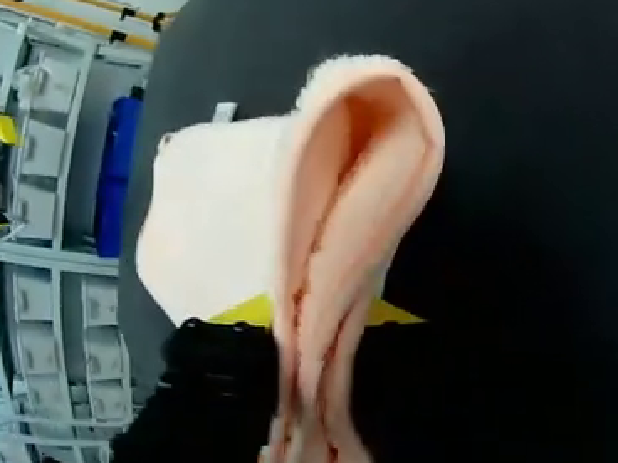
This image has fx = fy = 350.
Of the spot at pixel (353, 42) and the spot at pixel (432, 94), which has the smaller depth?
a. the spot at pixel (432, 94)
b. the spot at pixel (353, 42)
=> a
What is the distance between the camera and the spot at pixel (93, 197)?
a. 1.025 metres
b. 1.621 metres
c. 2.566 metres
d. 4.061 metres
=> b
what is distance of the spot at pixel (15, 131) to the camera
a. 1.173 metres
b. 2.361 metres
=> a
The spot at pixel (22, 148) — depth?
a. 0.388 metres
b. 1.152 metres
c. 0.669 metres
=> b
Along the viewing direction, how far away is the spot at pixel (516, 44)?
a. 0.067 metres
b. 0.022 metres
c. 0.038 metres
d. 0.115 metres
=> d
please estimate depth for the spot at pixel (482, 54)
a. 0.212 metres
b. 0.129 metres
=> b
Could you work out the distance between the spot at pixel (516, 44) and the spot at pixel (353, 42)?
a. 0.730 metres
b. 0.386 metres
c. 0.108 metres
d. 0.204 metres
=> c
